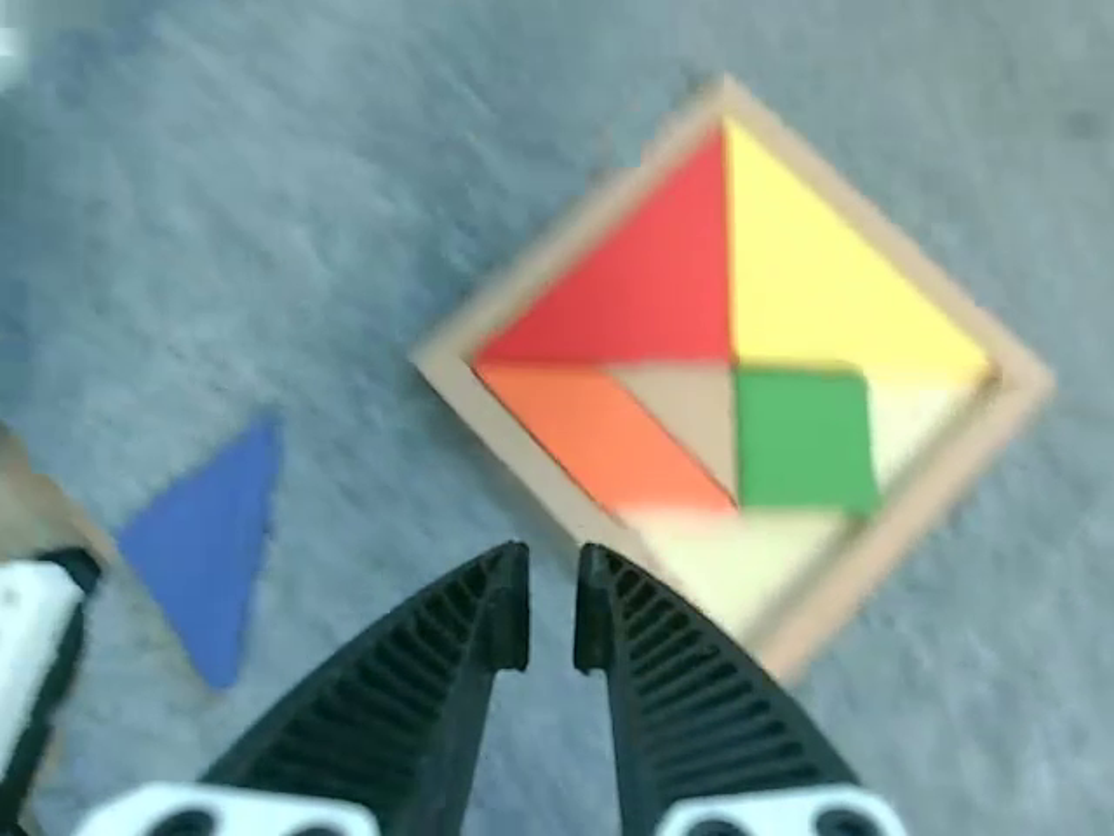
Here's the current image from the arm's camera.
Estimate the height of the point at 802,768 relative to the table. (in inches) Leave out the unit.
4.6

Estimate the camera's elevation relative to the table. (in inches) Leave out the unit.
8.1

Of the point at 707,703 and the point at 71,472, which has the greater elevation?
point at 707,703

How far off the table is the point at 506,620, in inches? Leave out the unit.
3.4

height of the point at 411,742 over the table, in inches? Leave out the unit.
4.5

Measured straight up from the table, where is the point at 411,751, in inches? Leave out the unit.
4.5

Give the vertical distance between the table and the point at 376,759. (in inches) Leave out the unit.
4.6

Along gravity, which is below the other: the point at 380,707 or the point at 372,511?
point at 372,511

